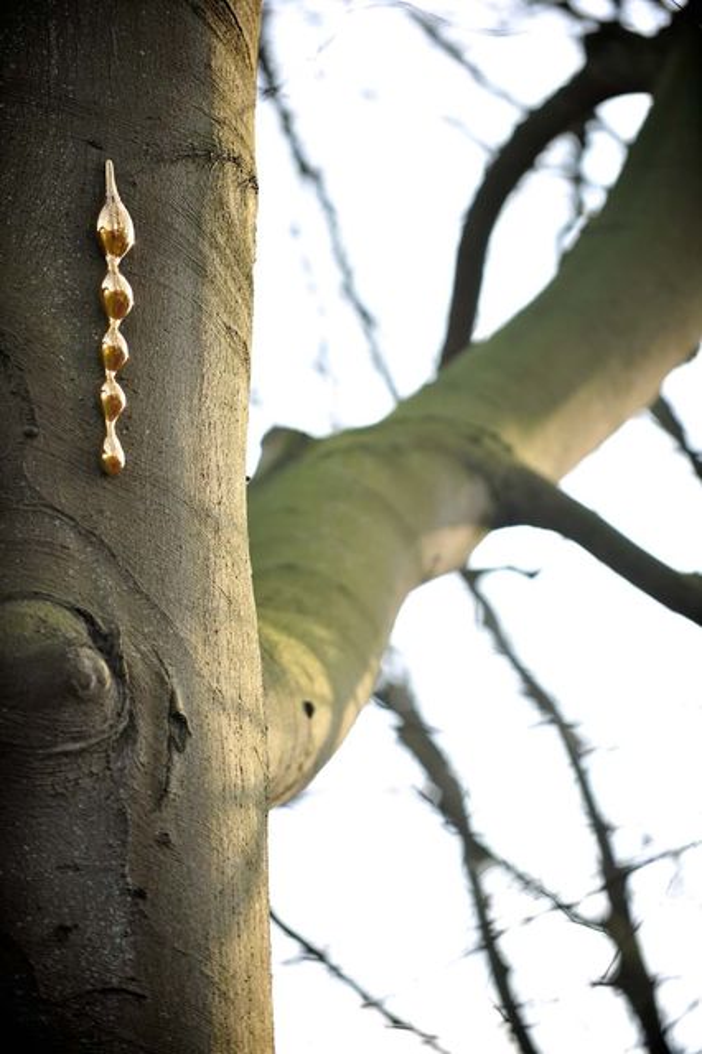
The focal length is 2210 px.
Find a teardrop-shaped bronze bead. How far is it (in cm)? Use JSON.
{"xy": [114, 219], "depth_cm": 140.7}
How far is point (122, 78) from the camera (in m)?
1.461
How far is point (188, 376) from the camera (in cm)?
142.5
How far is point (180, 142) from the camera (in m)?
1.475
